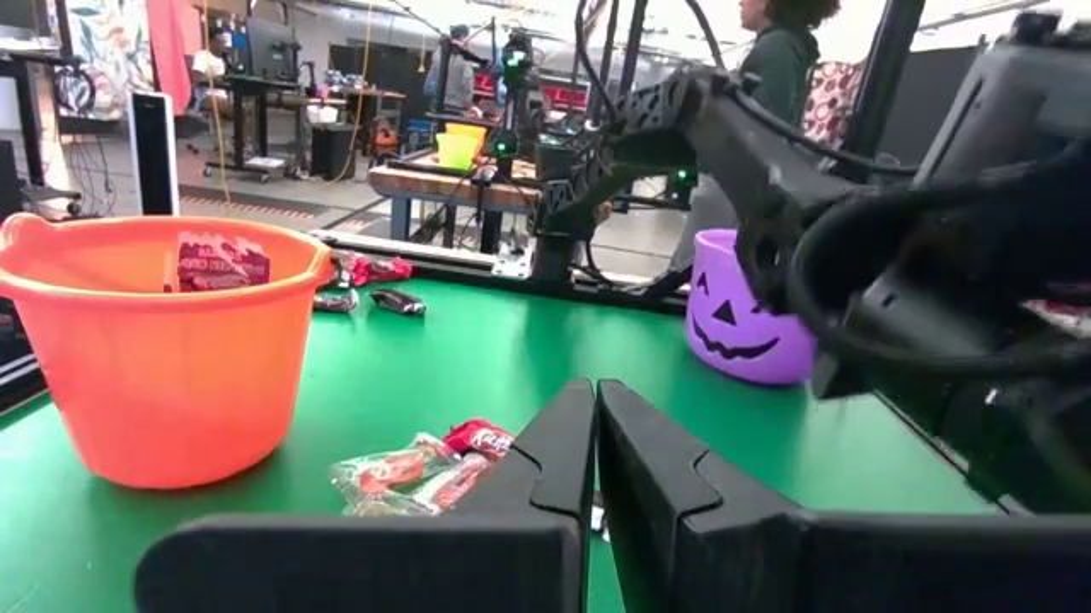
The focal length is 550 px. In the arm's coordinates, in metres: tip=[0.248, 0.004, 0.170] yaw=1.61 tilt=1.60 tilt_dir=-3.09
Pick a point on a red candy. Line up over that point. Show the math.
Red candy: pixel (219, 261)
Spot straight below the gripper: below the image
Offset right in the image ≈ -0.237 m
Offset up in the image ≈ 0.276 m
Image right, in the arm's axes = (cos(yaw), sin(yaw)) = (cos(1.61), sin(1.61)) = (-0.039, 0.999)
Image up, in the arm's axes = (-sin(yaw), cos(yaw)) = (-0.999, -0.039)
Move = offset right · image right + offset up · image up = -0.237 · (-0.039, 0.999) + 0.276 · (-0.999, -0.039) = (-0.266, -0.248) m
Goal = tip + move = (0.248, 0.004) + (-0.266, -0.248) = (-0.018, -0.244) m
Length of the move = √((-0.266)² + (-0.248)²) = 0.364 m
Lined up to begin with (within 0.02 m)? 0.364 ≥ 0.02, so no
